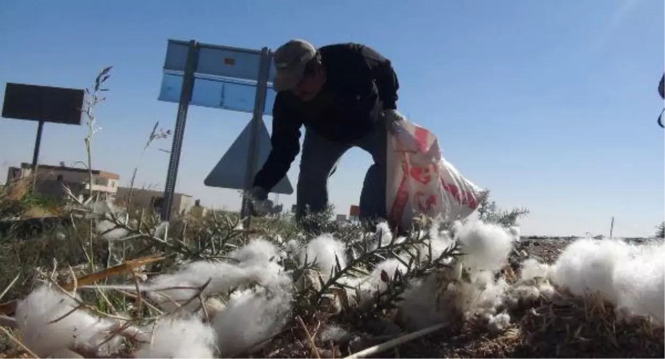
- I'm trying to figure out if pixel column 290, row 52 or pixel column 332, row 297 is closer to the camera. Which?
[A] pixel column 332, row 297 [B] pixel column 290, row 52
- A
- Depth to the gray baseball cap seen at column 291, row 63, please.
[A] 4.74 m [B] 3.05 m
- A
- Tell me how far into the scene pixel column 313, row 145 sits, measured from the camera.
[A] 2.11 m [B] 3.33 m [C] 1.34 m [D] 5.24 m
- D
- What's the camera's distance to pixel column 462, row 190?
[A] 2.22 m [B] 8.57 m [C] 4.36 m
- C
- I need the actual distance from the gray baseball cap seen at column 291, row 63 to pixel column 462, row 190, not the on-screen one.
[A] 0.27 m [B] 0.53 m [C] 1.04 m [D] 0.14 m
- C
